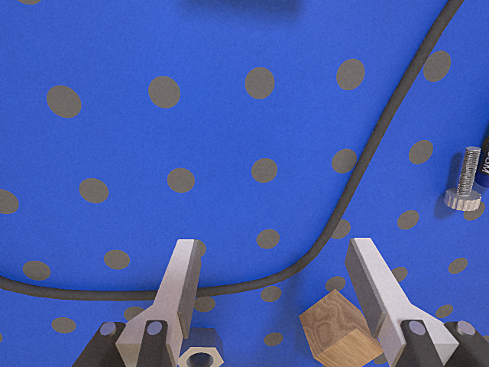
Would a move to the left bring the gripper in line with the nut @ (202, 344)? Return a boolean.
true
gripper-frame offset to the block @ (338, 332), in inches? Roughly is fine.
2 in to the right, then 4 in down, then 1 in forward
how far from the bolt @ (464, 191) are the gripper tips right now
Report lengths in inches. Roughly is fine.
6 in
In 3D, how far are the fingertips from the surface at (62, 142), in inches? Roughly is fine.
5 in
